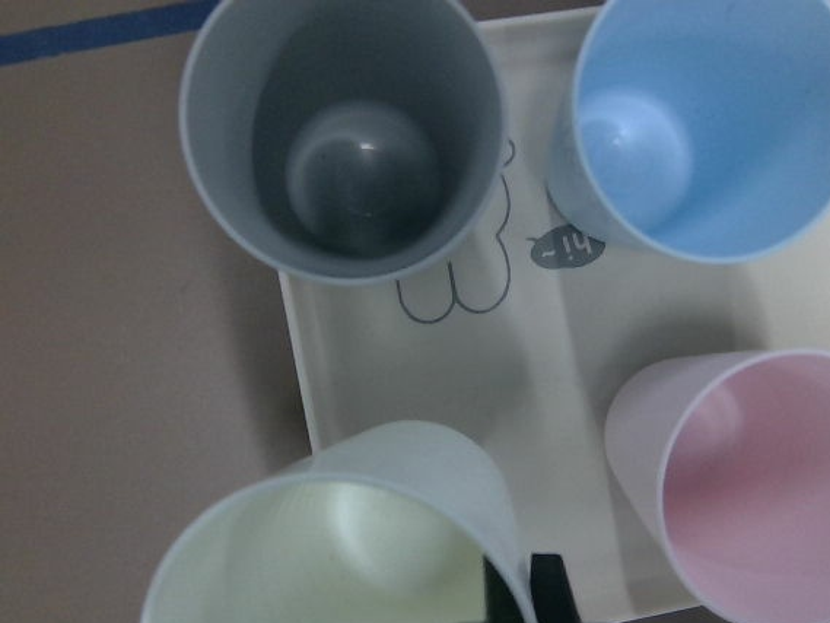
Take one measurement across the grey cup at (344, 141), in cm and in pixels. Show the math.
Actual size ≈ 7.4 cm
Opposite edges: (183, 141), (503, 141)
Size in pixels = 503 − 183 = 320 px
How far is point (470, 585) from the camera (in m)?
0.21
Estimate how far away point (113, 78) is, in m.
0.23
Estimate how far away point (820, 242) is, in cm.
26.0
